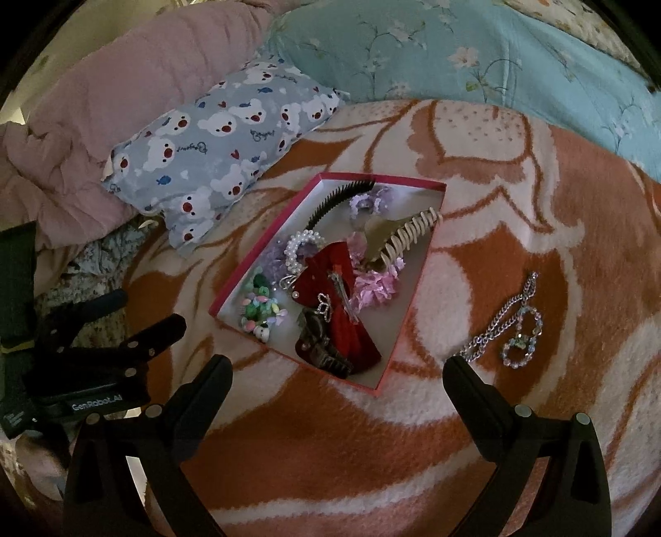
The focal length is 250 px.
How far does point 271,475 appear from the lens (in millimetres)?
177

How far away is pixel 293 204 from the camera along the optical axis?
36.8 cm

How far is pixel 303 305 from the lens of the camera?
27.3 centimetres

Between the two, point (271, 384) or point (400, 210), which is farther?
point (400, 210)

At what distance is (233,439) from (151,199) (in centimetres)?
43.5

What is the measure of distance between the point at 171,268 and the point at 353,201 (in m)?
0.349

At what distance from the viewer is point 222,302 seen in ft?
0.978

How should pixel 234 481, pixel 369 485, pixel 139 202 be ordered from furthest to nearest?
pixel 139 202 → pixel 234 481 → pixel 369 485

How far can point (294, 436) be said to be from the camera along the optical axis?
197mm

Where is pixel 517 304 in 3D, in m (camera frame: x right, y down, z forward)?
(0.197, 0.021, 0.222)

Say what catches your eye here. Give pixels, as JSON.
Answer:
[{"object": "bead bracelet", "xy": [522, 338]}, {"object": "silver chain", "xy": [495, 322]}]

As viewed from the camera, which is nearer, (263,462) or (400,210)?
(263,462)

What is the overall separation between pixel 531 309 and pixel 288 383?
262mm

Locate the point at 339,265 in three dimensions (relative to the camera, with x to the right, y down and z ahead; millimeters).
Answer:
(5, -18, 245)

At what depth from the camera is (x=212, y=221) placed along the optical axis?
443 mm

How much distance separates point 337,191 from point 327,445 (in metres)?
0.335

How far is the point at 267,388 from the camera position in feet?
0.756

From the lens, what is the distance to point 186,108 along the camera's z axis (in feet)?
1.163
